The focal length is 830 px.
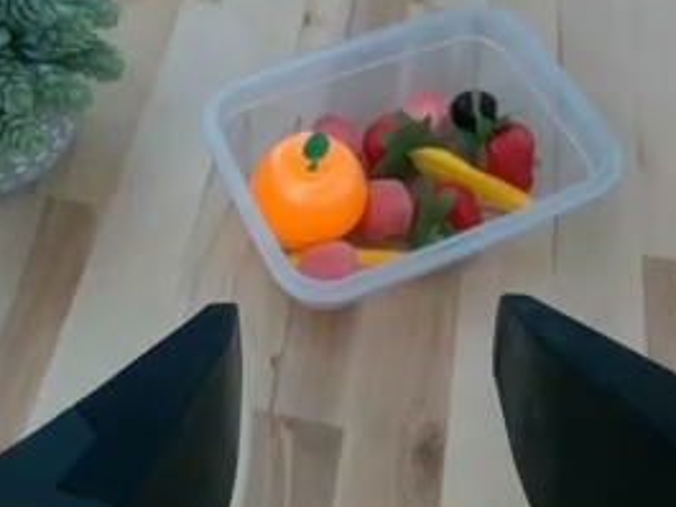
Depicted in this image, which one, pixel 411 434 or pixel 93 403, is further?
pixel 411 434

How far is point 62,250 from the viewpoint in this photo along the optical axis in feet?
1.27

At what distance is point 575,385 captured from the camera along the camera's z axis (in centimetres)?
8.4

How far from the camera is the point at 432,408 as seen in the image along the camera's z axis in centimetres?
37.0

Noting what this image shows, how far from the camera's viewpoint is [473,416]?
371 mm

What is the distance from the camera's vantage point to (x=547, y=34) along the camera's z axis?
0.49m

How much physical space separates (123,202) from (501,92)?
0.687 feet

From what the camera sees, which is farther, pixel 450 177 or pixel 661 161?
pixel 661 161

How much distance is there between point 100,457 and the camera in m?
0.07

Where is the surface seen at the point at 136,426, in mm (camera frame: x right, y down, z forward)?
(-17, 15, 70)

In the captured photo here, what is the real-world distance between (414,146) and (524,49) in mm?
76

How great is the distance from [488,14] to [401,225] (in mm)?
126

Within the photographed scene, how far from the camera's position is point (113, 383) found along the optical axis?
0.263 ft

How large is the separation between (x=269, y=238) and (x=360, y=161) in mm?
80

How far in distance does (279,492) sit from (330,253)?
0.10 metres

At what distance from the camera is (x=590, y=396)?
8.1 centimetres

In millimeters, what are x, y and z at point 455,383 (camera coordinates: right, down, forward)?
(51, 57, 377)

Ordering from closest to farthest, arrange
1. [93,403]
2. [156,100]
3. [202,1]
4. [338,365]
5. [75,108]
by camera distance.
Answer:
[93,403]
[75,108]
[338,365]
[156,100]
[202,1]

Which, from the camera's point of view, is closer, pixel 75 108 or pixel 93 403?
pixel 93 403

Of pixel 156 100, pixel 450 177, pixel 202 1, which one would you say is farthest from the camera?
pixel 202 1

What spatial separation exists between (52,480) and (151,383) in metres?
0.02

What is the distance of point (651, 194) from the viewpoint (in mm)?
439

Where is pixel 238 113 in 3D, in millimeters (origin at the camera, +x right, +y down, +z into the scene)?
(-48, -66, 385)
